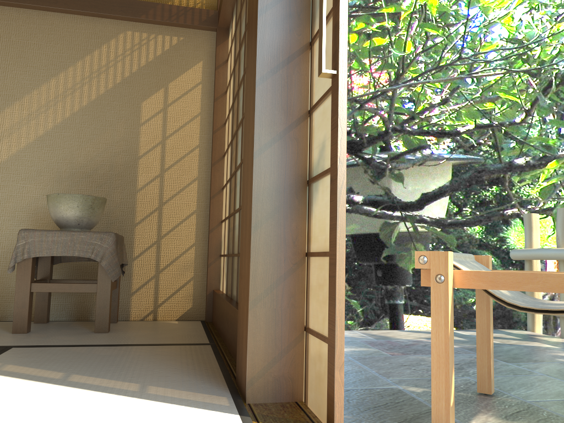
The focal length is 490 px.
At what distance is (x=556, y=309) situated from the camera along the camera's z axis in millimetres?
1544

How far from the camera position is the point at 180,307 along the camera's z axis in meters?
3.59

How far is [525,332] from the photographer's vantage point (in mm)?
4126

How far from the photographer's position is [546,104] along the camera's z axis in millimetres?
6682

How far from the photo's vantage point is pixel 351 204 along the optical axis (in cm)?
818

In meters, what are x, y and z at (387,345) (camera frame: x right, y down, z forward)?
(0.71, 0.91, 3.31)

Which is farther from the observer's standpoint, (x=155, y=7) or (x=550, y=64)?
(x=550, y=64)

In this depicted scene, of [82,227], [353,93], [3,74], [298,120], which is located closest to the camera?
[298,120]

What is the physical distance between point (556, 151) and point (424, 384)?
5485 mm

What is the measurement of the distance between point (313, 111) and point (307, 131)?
0.07 metres

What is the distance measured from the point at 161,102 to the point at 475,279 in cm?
280

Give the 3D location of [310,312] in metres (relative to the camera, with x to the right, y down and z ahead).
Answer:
(0.10, 0.33, 1.61)

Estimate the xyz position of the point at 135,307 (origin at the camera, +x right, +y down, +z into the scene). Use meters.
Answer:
(-1.05, 0.69, 3.52)

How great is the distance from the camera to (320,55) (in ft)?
4.67

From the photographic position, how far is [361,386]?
2.20 meters

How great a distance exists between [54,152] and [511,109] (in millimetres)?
6114

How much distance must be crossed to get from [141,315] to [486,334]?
2.37 m

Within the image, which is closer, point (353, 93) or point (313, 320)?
point (313, 320)

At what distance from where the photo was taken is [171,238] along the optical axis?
3620mm

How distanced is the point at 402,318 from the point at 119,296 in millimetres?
5215

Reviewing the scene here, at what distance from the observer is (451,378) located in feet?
5.25

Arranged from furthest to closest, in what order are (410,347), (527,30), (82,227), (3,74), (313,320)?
(527,30), (3,74), (410,347), (82,227), (313,320)

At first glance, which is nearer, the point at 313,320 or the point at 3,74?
the point at 313,320
